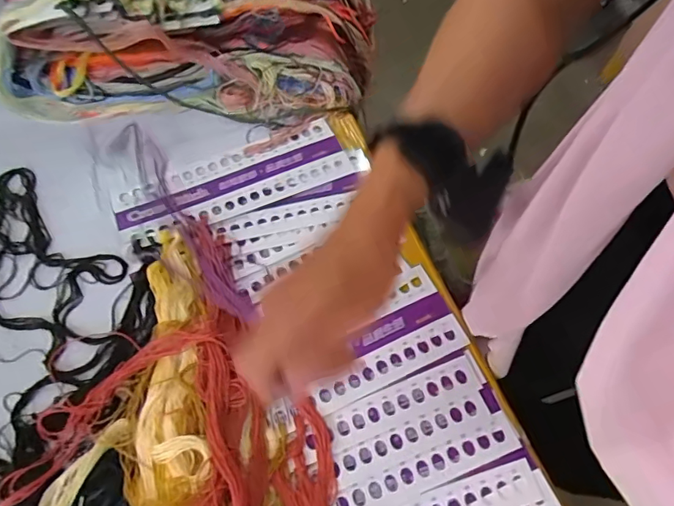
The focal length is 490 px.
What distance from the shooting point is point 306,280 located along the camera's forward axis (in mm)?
287

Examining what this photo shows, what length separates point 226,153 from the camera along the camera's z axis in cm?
53.0

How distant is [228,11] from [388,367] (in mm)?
425

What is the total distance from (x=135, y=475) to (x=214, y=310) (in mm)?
139

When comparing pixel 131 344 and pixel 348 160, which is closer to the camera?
pixel 131 344

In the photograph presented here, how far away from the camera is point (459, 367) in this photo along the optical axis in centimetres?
41.4

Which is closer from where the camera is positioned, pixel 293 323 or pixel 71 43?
pixel 293 323

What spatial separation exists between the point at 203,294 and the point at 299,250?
0.321ft

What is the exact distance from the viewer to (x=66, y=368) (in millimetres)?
420

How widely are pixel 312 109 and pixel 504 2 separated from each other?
0.282 metres

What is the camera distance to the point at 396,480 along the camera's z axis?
37.5cm

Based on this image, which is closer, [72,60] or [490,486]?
[490,486]

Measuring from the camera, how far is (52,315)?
0.445 metres

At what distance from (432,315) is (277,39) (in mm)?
360

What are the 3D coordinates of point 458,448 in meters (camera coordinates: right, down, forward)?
(0.096, 0.154, 0.385)

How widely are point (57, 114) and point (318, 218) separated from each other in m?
0.341

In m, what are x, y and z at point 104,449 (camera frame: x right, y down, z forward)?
(-0.180, 0.152, 0.376)

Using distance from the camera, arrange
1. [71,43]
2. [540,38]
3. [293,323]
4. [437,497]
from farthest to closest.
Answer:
[71,43], [437,497], [540,38], [293,323]

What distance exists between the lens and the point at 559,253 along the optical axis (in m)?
0.262

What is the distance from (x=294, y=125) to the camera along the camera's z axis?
0.538 m

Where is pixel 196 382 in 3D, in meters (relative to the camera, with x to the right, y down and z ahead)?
(-0.114, 0.105, 0.395)

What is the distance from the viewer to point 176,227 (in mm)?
472

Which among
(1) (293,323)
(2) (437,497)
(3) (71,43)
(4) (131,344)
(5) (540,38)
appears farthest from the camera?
(3) (71,43)
